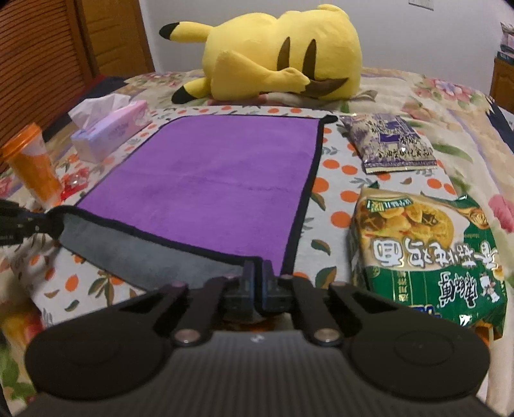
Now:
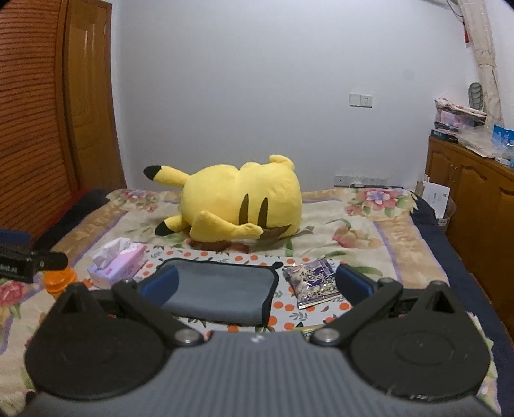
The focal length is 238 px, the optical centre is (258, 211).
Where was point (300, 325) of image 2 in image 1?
[367, 194]
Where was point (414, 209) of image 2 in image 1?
[491, 111]
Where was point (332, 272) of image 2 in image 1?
[413, 131]
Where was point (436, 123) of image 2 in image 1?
[502, 45]
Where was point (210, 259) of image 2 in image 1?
[234, 112]
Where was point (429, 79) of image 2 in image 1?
out of view
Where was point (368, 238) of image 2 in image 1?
[444, 121]
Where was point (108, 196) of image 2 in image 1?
[126, 81]
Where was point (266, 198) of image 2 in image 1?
[313, 40]
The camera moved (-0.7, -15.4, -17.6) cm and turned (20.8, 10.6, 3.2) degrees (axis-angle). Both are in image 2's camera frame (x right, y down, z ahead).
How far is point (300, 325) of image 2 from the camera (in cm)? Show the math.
In image 1: (367, 194)
Lens distortion: too large to triangulate
Depth by eye: about 41.8 cm
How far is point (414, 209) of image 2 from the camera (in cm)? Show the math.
In image 1: (491, 111)
Lens distortion: too large to triangulate
Depth by eye: about 81.0 cm
